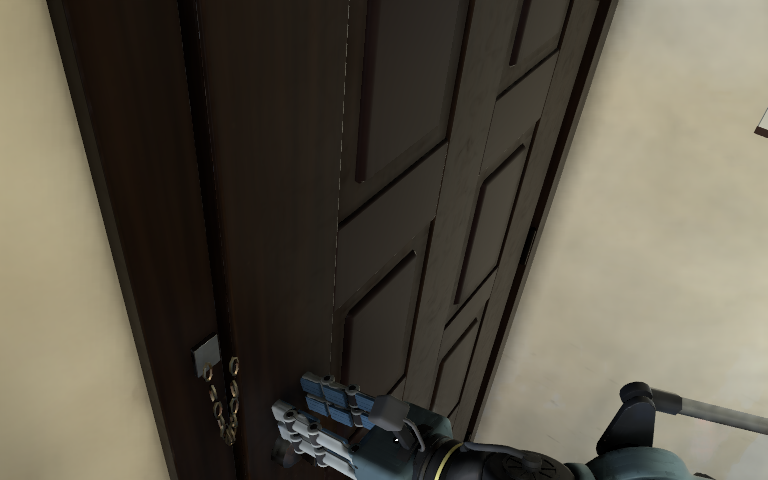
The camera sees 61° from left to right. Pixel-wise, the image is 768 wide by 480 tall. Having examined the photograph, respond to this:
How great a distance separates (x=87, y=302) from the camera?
43.1cm

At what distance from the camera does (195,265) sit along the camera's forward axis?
0.481 m

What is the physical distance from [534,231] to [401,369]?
47.4 cm

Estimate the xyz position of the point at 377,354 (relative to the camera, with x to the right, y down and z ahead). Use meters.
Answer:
(-0.009, 0.154, 0.873)

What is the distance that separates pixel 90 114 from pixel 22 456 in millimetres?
254

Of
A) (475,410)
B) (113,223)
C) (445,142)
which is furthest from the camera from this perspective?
(475,410)

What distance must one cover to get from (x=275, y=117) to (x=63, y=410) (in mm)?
256

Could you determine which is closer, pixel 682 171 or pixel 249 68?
pixel 249 68

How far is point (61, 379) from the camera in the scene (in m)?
0.444

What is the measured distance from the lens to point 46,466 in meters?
0.473

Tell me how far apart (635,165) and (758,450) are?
670 millimetres

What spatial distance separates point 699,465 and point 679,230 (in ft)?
1.988

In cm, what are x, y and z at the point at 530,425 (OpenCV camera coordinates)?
(39.5, 50.0, 175.3)

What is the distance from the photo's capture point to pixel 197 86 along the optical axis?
1.305 ft

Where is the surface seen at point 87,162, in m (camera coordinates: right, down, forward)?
(-0.173, -0.045, 0.381)

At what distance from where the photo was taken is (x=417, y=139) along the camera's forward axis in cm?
67.4

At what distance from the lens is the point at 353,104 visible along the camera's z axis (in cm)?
55.1

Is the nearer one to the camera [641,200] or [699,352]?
[641,200]

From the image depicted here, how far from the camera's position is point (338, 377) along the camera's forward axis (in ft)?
2.659

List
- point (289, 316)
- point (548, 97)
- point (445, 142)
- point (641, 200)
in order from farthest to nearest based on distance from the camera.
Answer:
point (641, 200) > point (548, 97) > point (445, 142) > point (289, 316)

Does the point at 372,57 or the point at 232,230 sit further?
the point at 372,57

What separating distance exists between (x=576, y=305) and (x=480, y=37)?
2.927ft

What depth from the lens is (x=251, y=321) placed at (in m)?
0.556
